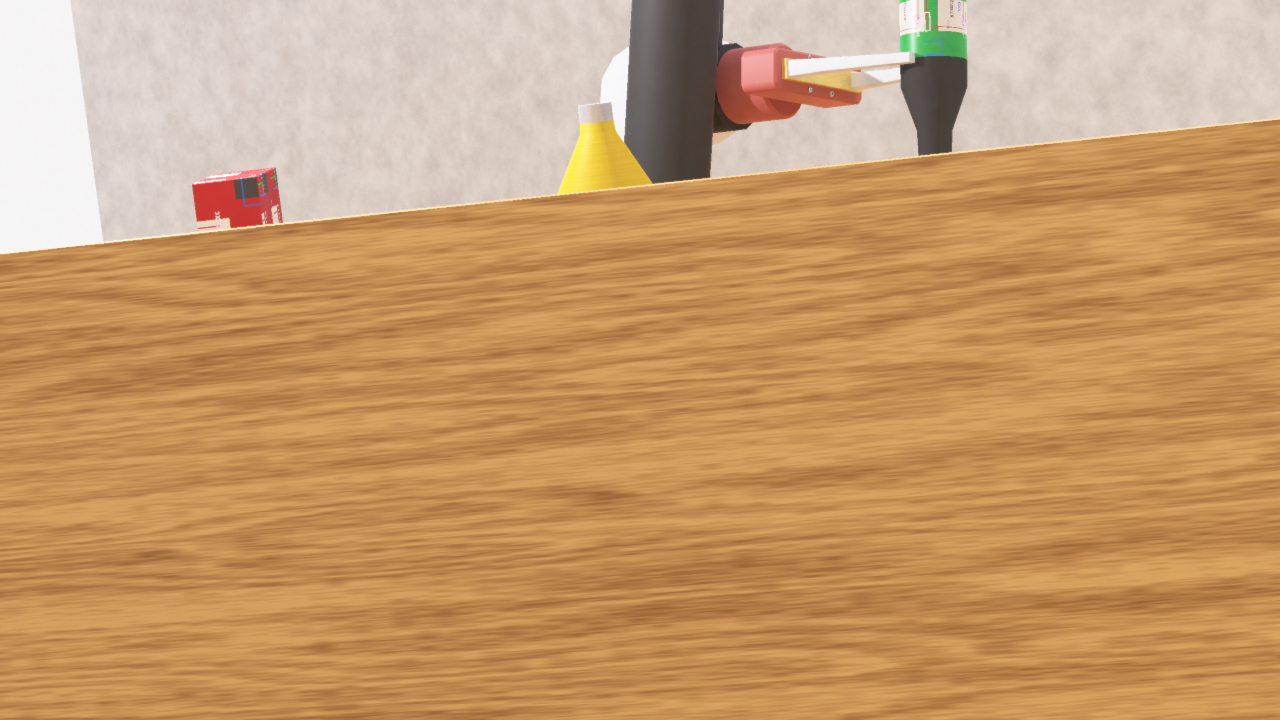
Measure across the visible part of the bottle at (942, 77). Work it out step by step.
Physical span ≈ 5.9 cm
Opposite edges: (900, 78), (967, 77)
Span in pixels = √((967 − 900)² + (78 − 77)²) = 67 px
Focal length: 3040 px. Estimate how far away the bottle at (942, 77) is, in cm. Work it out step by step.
Distance = focal length × physical span ÷ span in pixels = 3040 × 5.9 ÷ 67 = 267.7 cm
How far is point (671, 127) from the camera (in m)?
2.796
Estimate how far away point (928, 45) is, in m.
2.692
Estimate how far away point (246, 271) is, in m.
2.103
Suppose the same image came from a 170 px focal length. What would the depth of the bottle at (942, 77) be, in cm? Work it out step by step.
Distance = focal length × physical span ÷ span in pixels = 170 × 5.9 ÷ 67 = 15.0 cm
